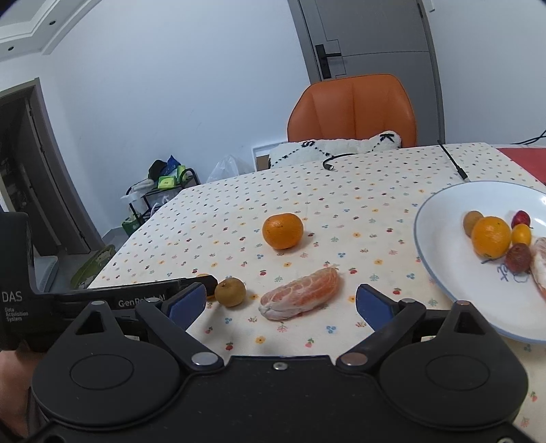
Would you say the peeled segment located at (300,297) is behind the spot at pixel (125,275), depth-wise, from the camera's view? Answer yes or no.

No

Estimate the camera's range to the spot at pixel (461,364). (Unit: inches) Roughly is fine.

From the lens, the spot at pixel (461,364) is about 2 in away.

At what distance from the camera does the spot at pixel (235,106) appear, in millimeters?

In this image, the depth of the spot at pixel (235,106) is roughly 1598 mm.

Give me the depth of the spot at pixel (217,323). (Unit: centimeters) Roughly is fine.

The spot at pixel (217,323) sits 21 cm from the camera.

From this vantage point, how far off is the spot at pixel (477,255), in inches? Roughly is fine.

The camera is separated from the spot at pixel (477,255) by 7 in.

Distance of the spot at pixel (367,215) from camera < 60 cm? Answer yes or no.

Yes

